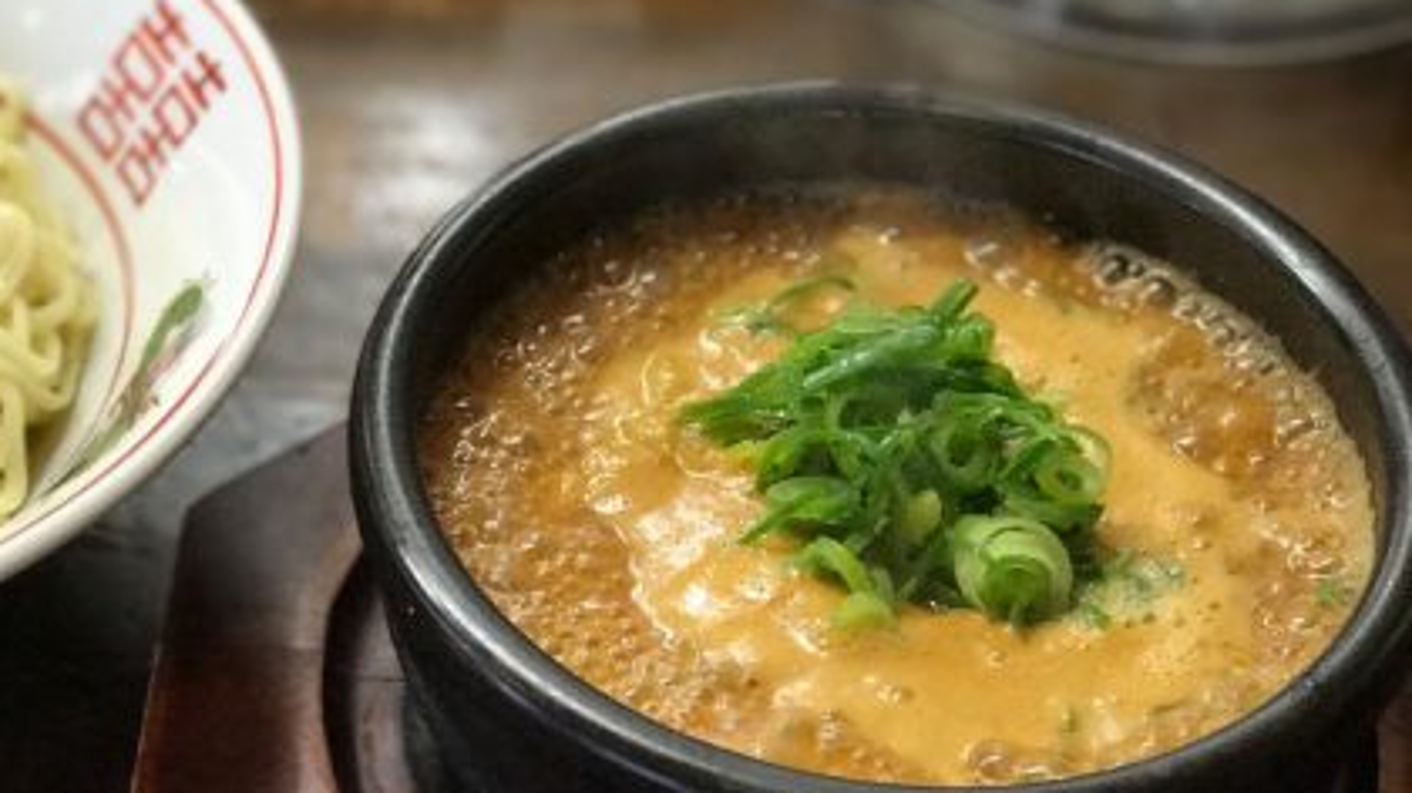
Operator: depth of the miso dipping broth at 899,485
Use cm. Return JSON.
Robot: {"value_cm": 46.5}
Operator: Can you tell how far the spot at 1087,173 is from the camera? Use cm. Return JSON.
Robot: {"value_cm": 50.8}
Operator: Between the chopped green onion at 916,462 and the spot at 314,579, what's the distance? Use cm. Return JSON.
Robot: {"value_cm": 9.8}
Operator: What's the distance from my viewpoint to the chopped green onion at 916,462? Use cm. Return JSON.
Robot: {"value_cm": 46.7}
